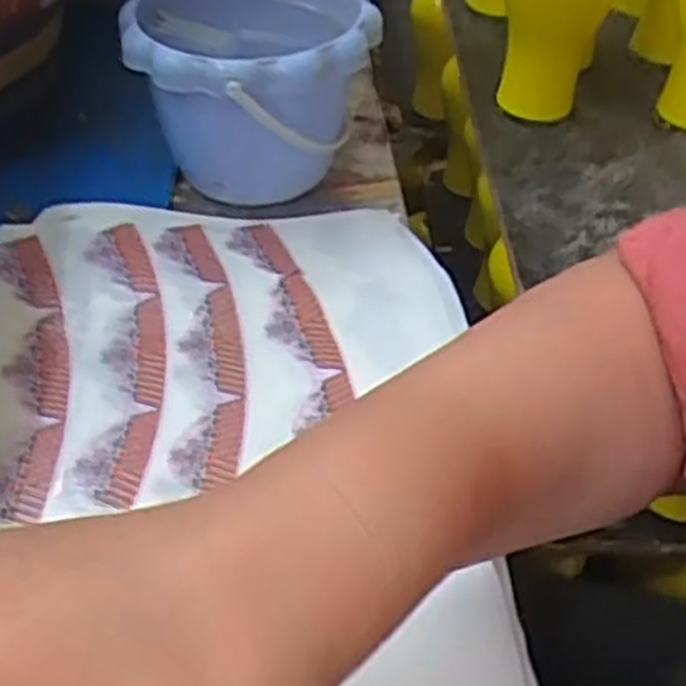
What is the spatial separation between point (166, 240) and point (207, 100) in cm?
8.7

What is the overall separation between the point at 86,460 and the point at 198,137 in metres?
0.231

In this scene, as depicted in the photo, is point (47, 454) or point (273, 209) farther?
point (273, 209)

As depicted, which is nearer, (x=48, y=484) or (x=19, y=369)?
(x=48, y=484)

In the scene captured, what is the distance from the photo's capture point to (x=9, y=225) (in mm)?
554

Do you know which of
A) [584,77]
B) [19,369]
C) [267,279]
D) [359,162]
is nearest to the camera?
[19,369]

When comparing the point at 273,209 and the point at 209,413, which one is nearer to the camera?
the point at 209,413

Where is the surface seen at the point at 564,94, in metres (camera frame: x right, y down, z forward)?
(0.220, -0.248, 0.933)

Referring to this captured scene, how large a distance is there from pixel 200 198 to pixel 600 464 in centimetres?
38.5

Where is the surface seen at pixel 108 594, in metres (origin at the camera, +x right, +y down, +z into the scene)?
(-0.047, 0.050, 0.178)

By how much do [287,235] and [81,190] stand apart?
14.4 cm

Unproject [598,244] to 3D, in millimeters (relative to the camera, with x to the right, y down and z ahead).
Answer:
(199, -76, 725)

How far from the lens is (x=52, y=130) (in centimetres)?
63.3

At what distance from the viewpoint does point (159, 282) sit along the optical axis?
20.96 inches

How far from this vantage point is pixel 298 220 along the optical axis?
1.961 feet

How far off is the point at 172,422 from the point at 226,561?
280 mm

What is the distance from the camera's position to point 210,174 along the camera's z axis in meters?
0.606

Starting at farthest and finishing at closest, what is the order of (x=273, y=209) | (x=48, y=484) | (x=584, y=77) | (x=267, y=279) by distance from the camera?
(x=584, y=77) > (x=273, y=209) > (x=267, y=279) > (x=48, y=484)

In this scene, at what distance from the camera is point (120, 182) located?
0.598 m

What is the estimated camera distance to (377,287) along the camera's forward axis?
55.2cm

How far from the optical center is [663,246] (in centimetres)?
32.0

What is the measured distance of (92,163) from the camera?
0.619m

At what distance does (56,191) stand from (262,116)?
0.538ft
